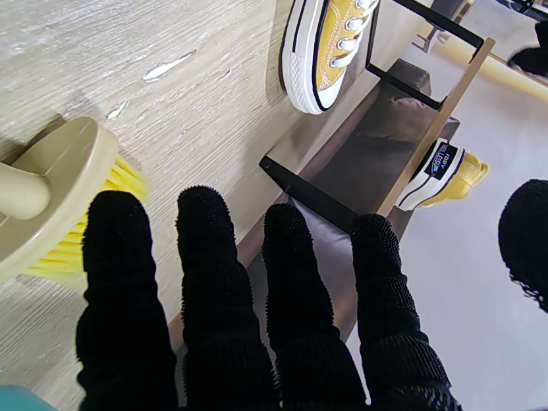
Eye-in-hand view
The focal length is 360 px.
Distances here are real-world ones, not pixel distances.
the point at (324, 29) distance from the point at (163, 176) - 175 mm
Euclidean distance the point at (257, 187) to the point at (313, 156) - 216 mm
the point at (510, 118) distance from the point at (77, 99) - 932 mm
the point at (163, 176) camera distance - 282 mm
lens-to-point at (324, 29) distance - 290 mm
